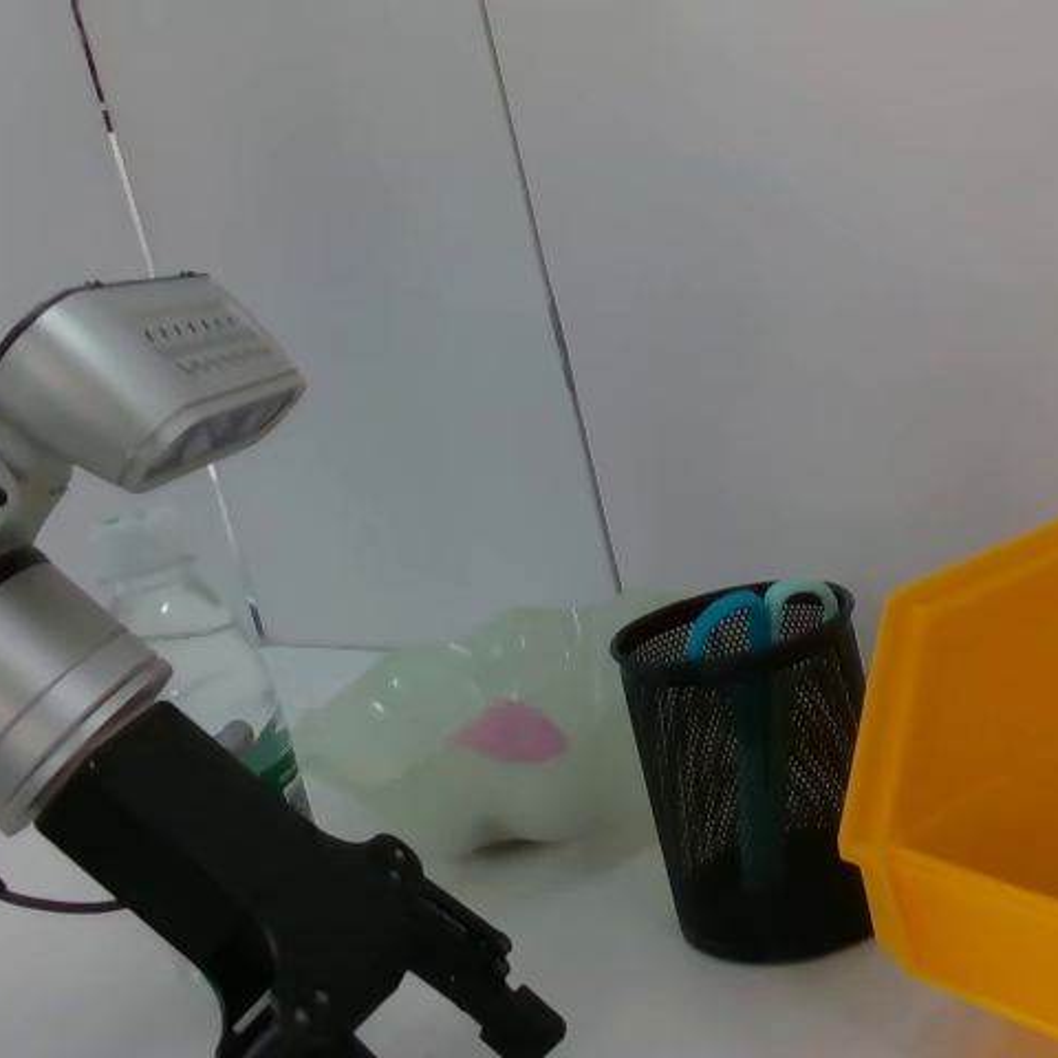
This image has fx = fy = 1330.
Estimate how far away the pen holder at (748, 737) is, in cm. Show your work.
True size ≈ 11.1 cm
Edges: (731, 617), (783, 959)
Size in the image = √((783 − 731)² + (959 − 617)²) = 346 px
Depth = focal length × true size / size in the image = 1330 × 11.1 / 346 = 42.7 cm
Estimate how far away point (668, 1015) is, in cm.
41.7
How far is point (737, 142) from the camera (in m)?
0.616
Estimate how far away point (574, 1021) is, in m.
0.424
